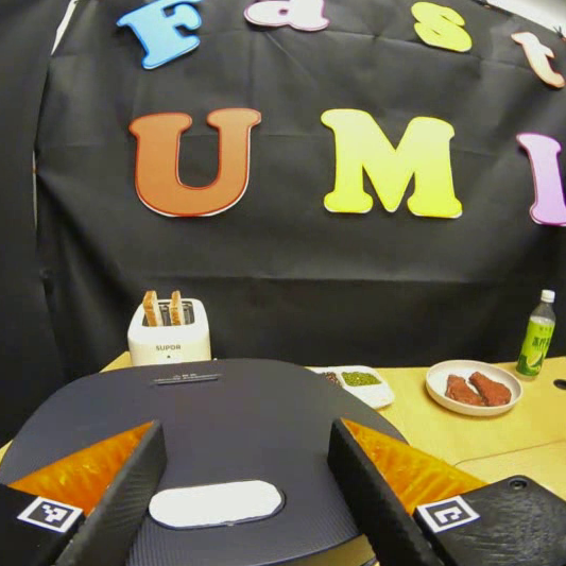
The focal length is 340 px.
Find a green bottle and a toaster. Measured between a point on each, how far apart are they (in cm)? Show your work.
Green bottle: at (536, 333), depth ≈ 50.9 cm
Toaster: at (168, 331), depth ≈ 46.1 cm
Offset across the image ≈ 69.5 cm
Depth offset = 50.9 - 46.1 = 4.8 cm
Straight-line distance = sqrt(offset across the image^2 + depth offset^2) = sqrt(69.5^2 + 4.8^2) = 69.7 cm
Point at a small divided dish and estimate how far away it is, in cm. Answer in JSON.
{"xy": [361, 380], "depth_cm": 59.4}
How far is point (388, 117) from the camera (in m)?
0.691
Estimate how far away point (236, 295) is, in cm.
77.7
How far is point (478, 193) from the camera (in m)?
0.701
